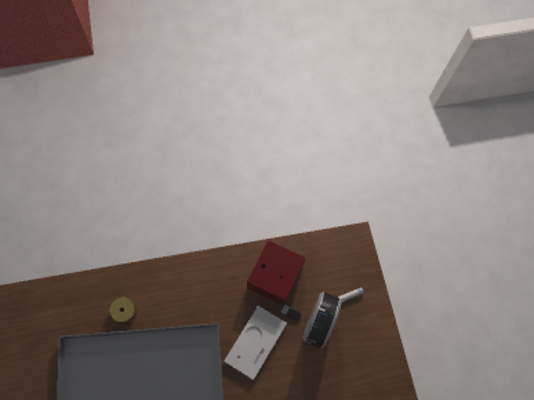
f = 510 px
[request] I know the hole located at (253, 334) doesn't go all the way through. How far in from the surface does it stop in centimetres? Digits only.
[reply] 0.3
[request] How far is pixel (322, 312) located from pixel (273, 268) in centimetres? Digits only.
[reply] 11.4
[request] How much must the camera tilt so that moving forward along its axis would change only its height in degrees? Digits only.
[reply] 24
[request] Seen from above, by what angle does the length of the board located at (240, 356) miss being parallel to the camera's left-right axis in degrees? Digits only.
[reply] 59
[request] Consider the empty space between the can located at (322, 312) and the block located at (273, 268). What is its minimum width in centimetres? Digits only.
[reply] 4.4
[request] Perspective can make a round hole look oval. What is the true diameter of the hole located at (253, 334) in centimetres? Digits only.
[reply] 2.8
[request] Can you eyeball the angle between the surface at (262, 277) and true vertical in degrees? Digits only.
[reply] 90
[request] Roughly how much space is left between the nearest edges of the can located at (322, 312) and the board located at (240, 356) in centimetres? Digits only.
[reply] 3.1
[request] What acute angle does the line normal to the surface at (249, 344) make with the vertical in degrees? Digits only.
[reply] 7
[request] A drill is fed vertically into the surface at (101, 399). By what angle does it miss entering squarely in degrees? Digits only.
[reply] 0
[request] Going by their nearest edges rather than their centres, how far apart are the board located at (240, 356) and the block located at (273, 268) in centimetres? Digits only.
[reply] 2.1
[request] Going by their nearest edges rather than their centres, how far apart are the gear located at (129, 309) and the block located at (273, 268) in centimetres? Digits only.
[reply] 18.8
